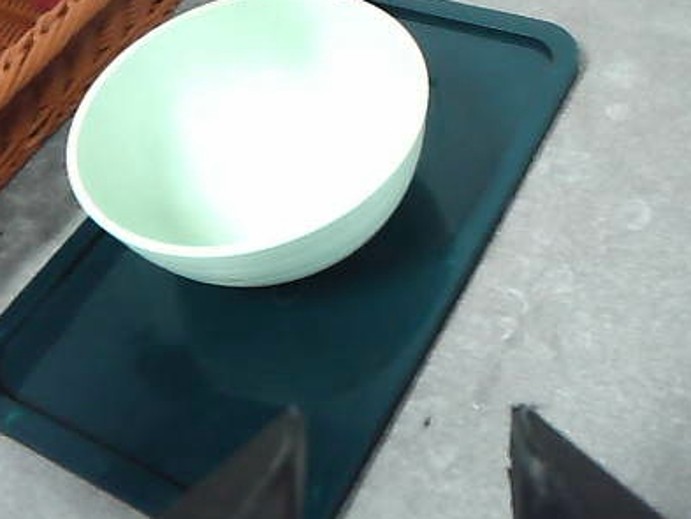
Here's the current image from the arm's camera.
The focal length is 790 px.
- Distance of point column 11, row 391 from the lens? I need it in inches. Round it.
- Maybe 12in.
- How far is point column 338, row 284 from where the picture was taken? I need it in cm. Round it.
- Around 31cm.
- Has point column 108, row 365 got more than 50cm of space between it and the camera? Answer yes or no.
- No.
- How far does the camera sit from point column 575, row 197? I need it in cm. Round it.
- Approximately 32cm.
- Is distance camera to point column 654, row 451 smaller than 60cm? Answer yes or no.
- Yes.
